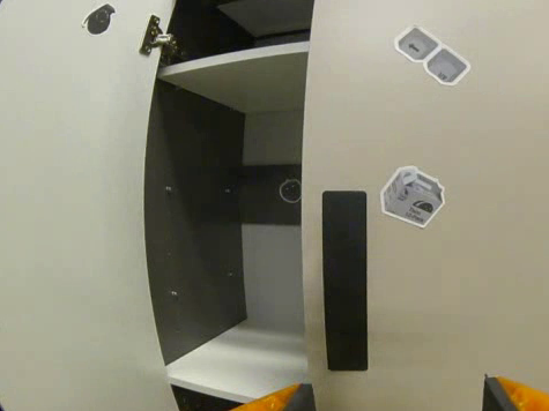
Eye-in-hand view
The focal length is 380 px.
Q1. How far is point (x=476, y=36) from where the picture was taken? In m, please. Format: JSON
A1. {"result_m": 0.252}

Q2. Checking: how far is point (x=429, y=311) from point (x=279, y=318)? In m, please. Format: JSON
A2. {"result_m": 0.461}

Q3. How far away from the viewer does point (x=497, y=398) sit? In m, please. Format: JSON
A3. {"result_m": 0.098}

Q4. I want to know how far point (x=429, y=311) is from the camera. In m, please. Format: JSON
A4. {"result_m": 0.265}

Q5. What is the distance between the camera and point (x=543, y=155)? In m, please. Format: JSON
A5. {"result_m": 0.235}

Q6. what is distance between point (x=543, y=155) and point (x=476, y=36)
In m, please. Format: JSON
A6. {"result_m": 0.131}

